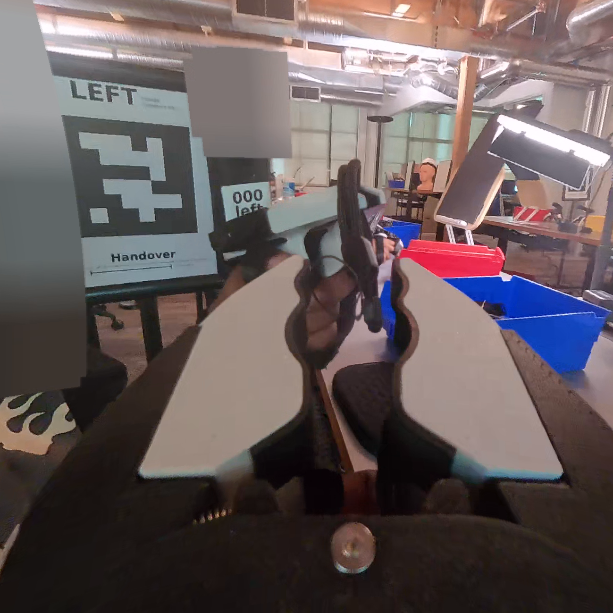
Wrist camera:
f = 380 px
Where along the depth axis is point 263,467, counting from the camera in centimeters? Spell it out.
Seven centimetres.
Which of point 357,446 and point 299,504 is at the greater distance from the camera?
Point 357,446.
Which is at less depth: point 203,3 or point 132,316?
Point 132,316.
